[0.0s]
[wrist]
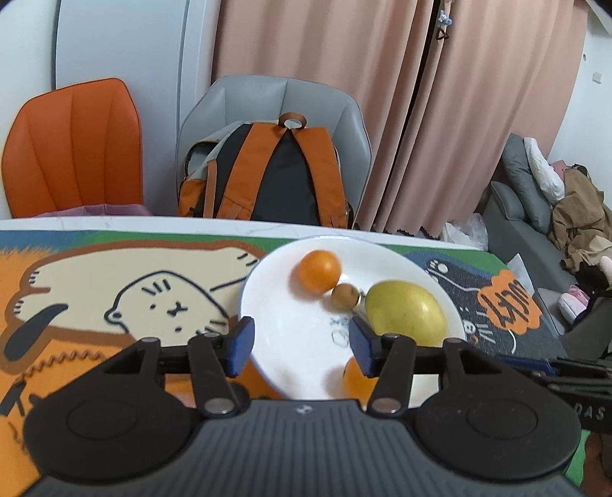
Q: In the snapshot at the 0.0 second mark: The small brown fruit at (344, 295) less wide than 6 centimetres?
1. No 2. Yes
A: 2.
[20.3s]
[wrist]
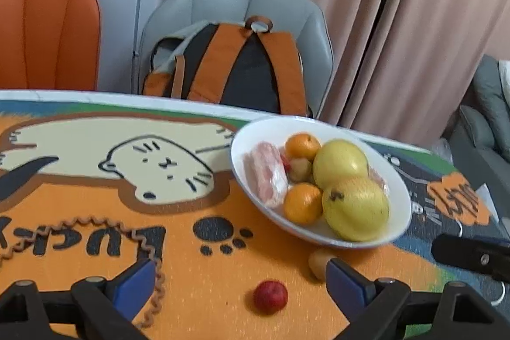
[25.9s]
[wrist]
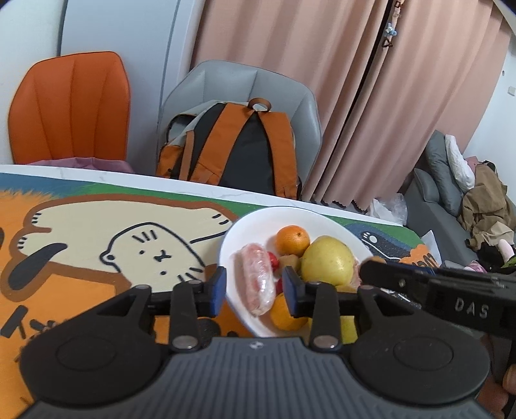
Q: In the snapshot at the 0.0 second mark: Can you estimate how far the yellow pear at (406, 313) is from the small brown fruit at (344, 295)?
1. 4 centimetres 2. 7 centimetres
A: 2.
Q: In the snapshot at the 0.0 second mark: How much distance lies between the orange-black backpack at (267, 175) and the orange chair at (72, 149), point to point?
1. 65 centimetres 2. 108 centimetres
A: 1.
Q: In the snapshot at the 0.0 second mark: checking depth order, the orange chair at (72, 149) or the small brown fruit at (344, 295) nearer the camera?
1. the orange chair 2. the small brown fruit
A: 2.
